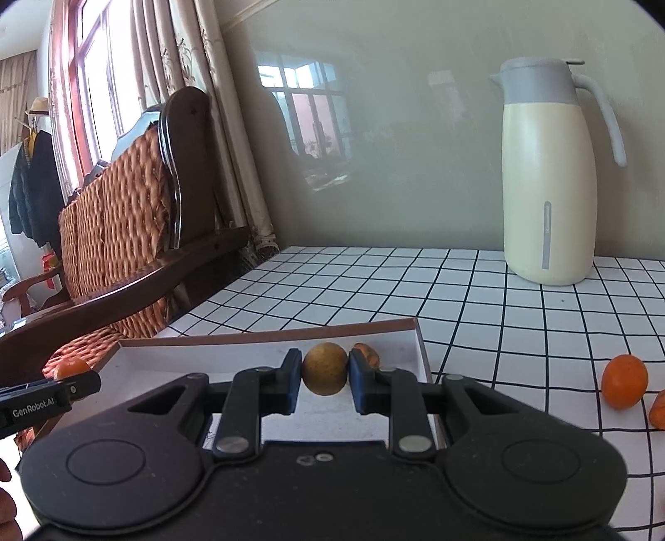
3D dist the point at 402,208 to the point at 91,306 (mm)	529
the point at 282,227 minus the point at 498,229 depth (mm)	247
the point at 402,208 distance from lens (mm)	515
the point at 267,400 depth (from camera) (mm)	91
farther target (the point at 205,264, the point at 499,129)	point at 205,264
